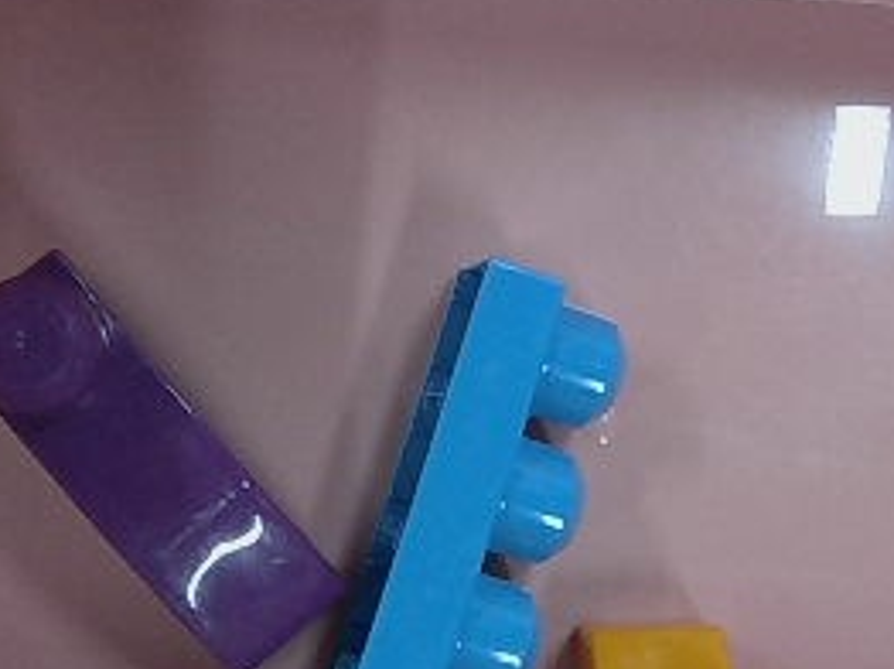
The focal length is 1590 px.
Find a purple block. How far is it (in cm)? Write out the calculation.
Location: (52, 360)
Endpoints: (85, 510), (197, 414)
Size in pixels = sqrt((197 - 85)^2 + (510 - 414)^2) = 148 px
Physical size: about 3.0 cm
Distance from the camera = focal length * physical size / size in pixels = 1590 * 3.0 / 148 = 32.2 cm
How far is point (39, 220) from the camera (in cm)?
36.6
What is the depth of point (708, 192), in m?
0.392
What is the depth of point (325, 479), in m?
0.372
